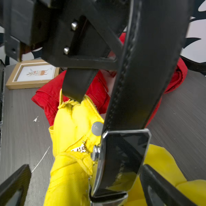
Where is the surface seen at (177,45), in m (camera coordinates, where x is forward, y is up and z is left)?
(0.065, 0.028, -0.038)

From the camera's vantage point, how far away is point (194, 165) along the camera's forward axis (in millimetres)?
287

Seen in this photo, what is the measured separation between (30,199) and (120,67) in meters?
0.30

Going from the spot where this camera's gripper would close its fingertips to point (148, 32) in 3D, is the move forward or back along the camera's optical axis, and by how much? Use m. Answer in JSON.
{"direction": "back", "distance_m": 0.033}

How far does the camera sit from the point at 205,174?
27.8cm

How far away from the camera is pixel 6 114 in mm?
327

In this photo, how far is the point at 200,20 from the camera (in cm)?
46.0

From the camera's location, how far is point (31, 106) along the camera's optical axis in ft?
1.15

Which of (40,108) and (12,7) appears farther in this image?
(40,108)

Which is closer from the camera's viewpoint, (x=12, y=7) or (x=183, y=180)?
(x=12, y=7)

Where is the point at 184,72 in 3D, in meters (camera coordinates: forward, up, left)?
(0.372, 0.084, -0.234)

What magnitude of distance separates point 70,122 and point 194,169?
0.30 meters

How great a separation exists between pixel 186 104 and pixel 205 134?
8.9 centimetres

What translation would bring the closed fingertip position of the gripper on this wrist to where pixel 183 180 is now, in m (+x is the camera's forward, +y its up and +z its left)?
(0.138, -0.081, -0.157)

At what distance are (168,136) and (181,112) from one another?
9.4 cm

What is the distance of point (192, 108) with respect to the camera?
0.38m

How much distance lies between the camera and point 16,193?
6.8 centimetres

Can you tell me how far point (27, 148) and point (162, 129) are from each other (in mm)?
362

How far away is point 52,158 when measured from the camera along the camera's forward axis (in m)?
0.27

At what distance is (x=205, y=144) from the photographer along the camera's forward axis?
1.041 ft

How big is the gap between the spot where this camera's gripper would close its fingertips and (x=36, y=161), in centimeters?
23.9

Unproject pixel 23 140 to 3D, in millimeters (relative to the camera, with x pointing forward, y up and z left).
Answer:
(288, -95, 218)

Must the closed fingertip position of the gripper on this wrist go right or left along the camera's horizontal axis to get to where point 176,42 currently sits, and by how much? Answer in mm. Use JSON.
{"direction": "right", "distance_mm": 49}

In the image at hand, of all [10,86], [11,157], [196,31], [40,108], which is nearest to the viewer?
[11,157]

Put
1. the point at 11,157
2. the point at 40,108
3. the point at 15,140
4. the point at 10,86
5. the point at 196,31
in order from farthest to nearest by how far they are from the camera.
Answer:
the point at 196,31 → the point at 10,86 → the point at 40,108 → the point at 15,140 → the point at 11,157

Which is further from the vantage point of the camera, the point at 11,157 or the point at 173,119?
the point at 173,119

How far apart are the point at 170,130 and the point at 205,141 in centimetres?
7.9
